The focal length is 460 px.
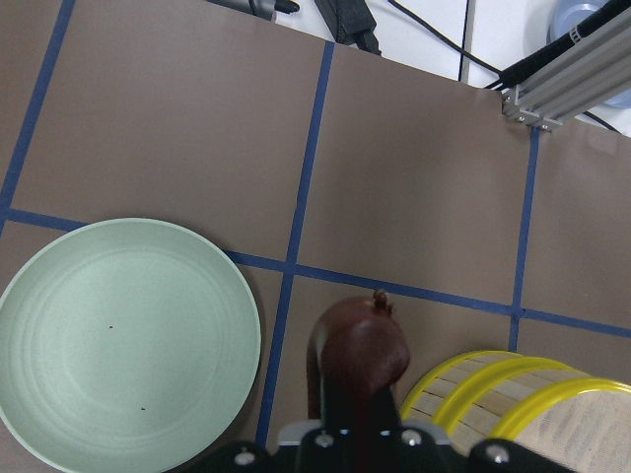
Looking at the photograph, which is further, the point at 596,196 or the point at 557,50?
the point at 596,196

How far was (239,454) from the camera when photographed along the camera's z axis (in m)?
0.105

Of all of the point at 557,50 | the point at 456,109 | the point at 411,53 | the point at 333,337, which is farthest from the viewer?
the point at 411,53

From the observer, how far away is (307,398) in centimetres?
40.8

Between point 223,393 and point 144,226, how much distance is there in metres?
0.153

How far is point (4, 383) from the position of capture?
334mm

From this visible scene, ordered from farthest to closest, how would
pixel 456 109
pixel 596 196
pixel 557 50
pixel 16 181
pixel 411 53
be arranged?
pixel 411 53
pixel 596 196
pixel 456 109
pixel 557 50
pixel 16 181

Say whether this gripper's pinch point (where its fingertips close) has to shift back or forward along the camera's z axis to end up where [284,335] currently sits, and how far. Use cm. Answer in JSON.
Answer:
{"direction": "forward", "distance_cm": 25.2}

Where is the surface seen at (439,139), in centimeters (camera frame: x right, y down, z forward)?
(12.7, -10.2, 48.5)

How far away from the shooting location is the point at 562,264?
1.649 ft

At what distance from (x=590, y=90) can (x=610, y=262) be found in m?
0.204

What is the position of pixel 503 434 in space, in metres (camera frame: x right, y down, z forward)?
(0.132, 0.143, 0.329)

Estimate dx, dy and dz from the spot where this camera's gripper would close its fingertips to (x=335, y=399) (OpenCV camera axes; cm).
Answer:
(-0.7, -0.9, -2.2)

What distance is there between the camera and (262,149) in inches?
17.05

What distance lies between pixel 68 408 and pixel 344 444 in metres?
0.325

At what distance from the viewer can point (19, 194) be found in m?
0.373

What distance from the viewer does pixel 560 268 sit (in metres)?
0.501

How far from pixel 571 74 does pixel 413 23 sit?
23.0cm

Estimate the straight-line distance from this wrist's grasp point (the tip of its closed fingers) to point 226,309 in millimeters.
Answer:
252

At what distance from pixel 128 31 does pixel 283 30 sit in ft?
0.477

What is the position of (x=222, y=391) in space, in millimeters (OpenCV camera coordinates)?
(-82, 131, 381)

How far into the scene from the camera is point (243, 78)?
0.438 meters

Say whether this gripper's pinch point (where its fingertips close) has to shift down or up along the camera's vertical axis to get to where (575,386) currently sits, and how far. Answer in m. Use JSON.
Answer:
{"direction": "down", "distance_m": 0.054}

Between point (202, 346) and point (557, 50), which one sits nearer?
point (202, 346)

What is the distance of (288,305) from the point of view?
417 millimetres

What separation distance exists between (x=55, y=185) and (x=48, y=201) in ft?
0.047

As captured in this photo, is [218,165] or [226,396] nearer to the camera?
[226,396]
